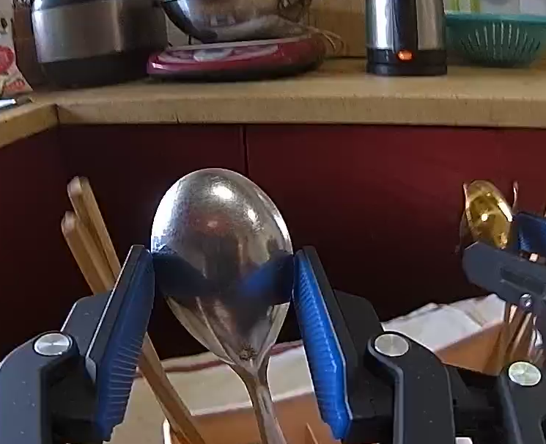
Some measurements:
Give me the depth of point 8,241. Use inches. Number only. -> 25.4
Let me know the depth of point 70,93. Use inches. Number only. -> 31.7
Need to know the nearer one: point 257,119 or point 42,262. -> point 257,119
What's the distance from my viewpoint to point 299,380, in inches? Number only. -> 16.2
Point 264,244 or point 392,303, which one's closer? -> point 264,244
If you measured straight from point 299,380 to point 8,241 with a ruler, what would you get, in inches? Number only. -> 20.5
